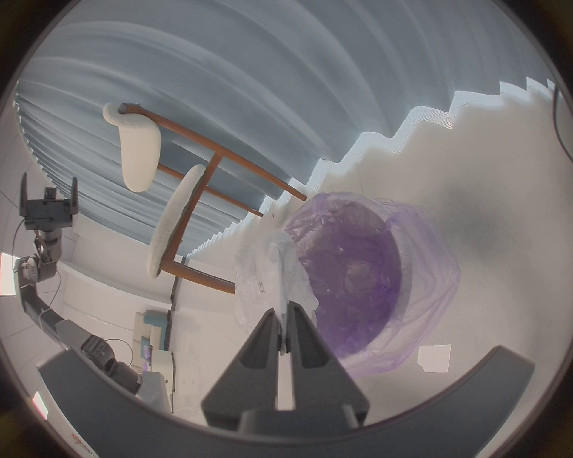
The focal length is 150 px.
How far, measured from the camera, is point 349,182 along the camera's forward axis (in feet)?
1.677

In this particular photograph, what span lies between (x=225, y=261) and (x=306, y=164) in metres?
0.889

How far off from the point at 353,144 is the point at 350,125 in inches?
2.75

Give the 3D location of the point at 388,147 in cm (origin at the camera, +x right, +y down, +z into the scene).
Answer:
(34.2, -27.2, 42.1)

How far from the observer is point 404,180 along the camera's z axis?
35.4 cm

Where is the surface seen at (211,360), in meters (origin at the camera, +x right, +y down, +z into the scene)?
(-0.496, 0.872, 0.784)

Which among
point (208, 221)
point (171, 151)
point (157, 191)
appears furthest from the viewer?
point (208, 221)

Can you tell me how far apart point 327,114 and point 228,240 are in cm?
109.7

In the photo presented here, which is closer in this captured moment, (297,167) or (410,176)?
(410,176)

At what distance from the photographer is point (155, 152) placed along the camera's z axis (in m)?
0.448

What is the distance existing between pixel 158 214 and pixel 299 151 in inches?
54.69

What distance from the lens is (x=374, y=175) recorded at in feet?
1.442

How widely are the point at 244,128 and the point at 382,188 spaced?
48.7 cm

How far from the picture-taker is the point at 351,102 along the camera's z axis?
36.5cm

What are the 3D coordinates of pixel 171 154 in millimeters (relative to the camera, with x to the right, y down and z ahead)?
(-518, -344, 564)

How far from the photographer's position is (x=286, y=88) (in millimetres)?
337

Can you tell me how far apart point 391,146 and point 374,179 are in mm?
134

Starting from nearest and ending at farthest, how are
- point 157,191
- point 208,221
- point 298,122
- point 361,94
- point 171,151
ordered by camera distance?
point 361,94, point 298,122, point 171,151, point 157,191, point 208,221

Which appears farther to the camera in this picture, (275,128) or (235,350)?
(235,350)

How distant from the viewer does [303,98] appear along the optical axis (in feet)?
1.204

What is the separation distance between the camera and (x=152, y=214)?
1.192 metres

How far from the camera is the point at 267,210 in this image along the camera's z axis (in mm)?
895
